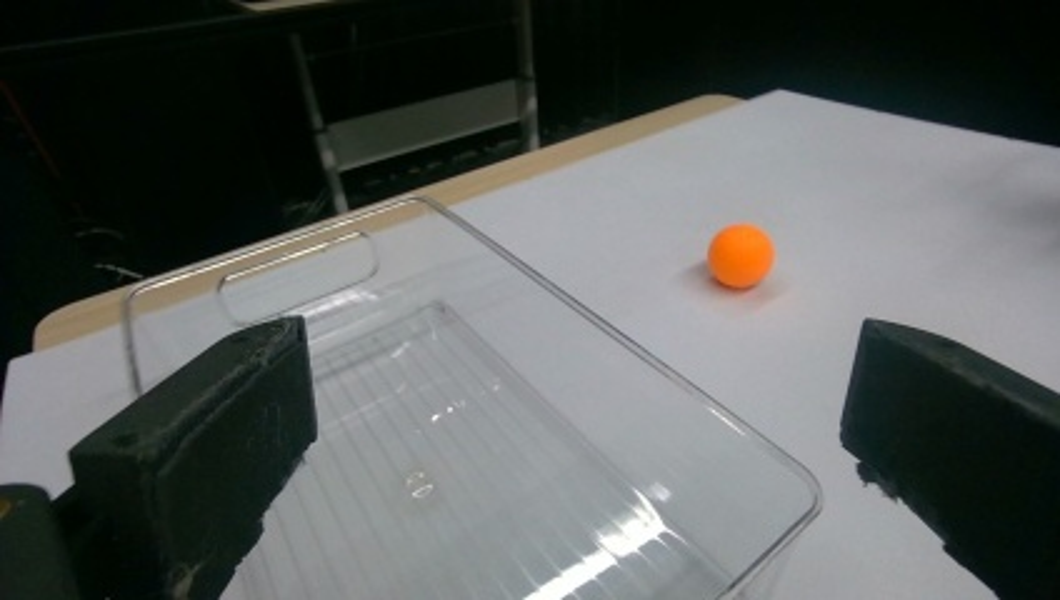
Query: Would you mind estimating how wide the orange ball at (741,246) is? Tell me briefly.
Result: 37 millimeters
